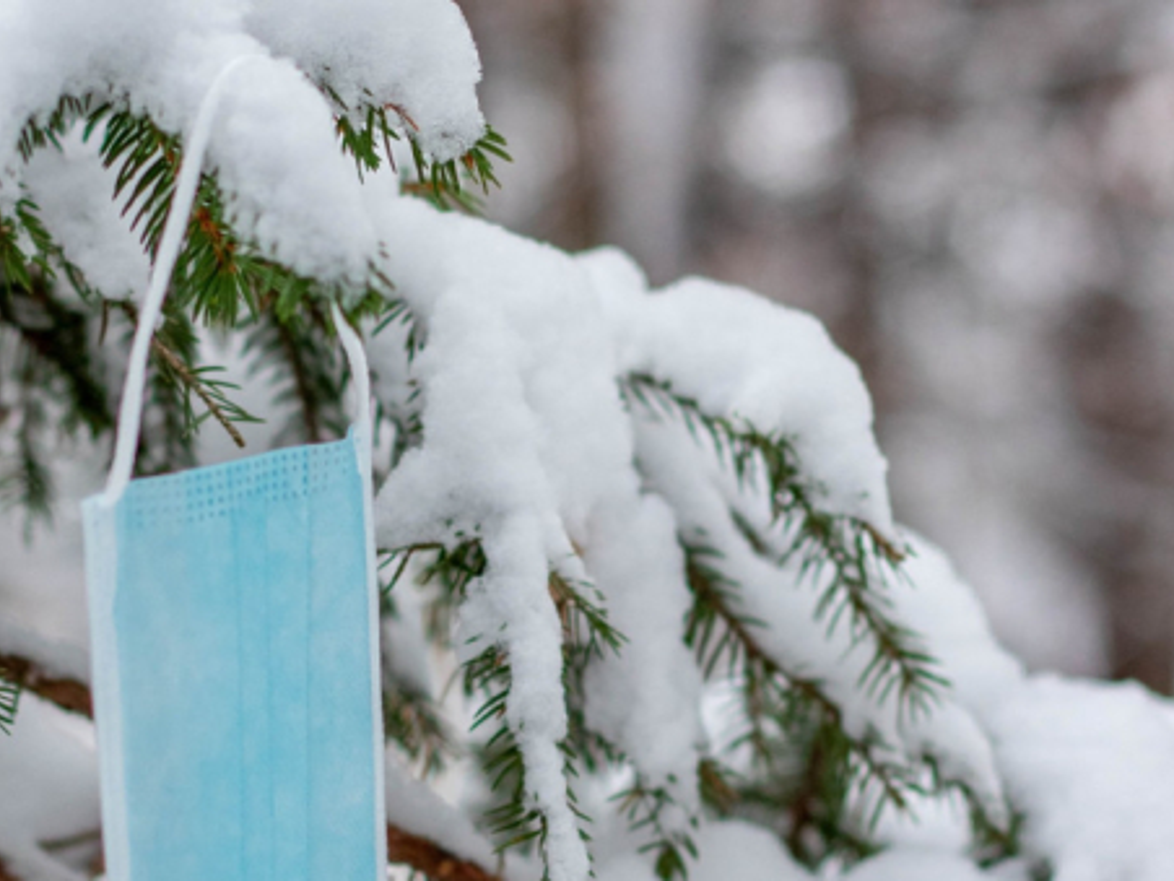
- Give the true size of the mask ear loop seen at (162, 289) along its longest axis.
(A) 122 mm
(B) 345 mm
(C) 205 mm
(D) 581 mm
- A
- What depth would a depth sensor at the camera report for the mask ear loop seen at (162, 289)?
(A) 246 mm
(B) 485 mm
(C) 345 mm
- C
